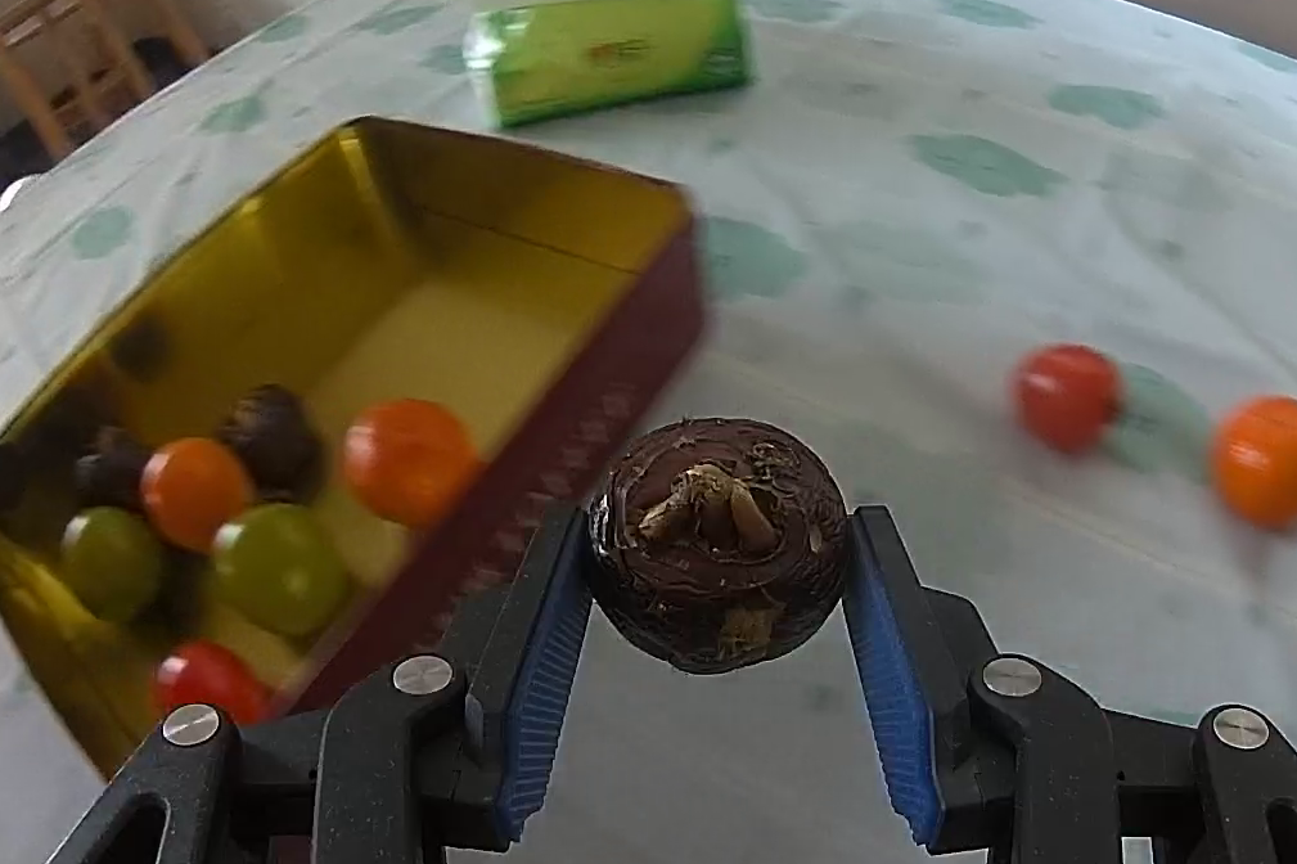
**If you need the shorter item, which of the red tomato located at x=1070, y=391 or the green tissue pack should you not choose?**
The green tissue pack

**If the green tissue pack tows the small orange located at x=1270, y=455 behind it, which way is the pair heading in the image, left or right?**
Left

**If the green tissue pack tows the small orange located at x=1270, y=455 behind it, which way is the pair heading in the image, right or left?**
Left

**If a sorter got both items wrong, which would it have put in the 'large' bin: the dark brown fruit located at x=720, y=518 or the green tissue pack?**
The dark brown fruit

